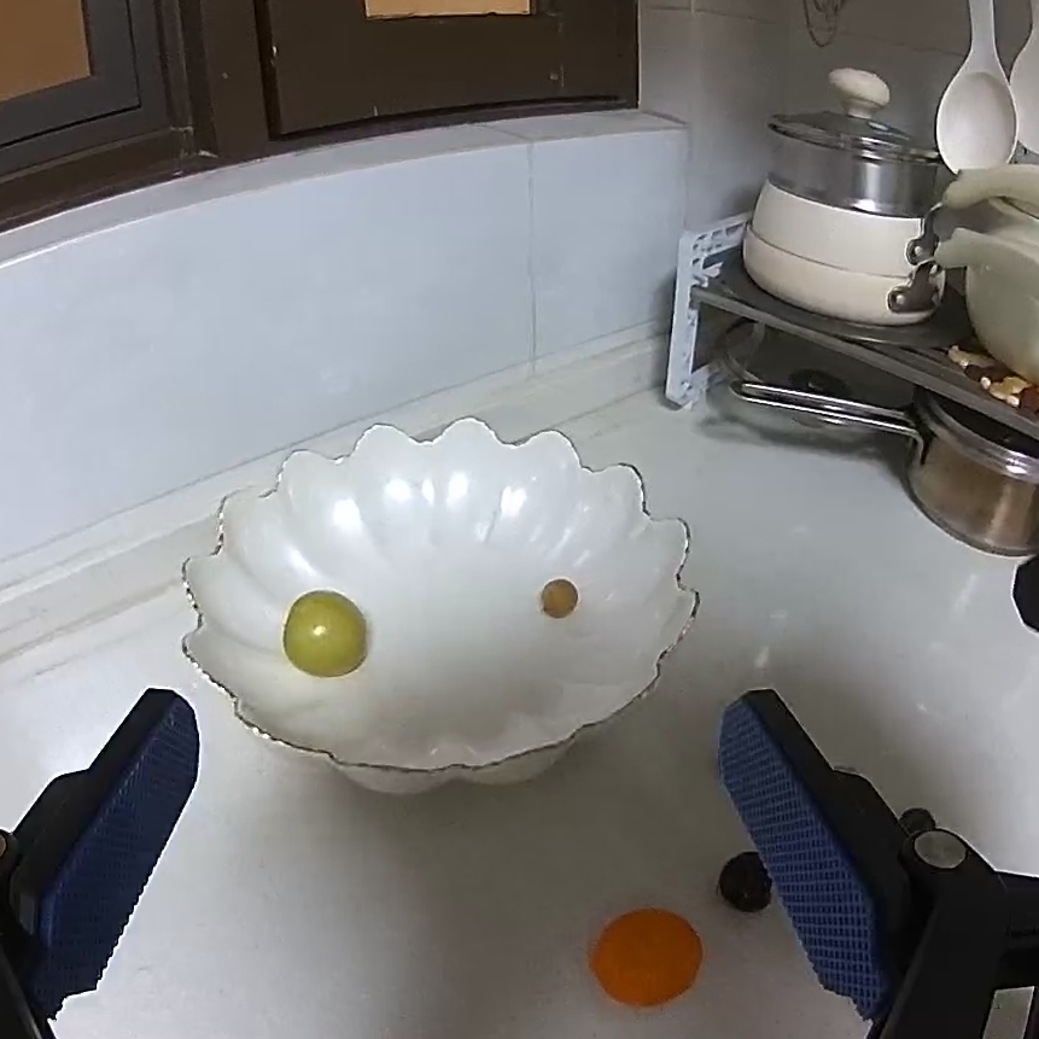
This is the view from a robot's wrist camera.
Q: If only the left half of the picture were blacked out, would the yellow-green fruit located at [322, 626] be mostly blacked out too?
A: Yes
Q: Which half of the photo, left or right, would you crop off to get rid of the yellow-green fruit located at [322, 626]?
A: Left
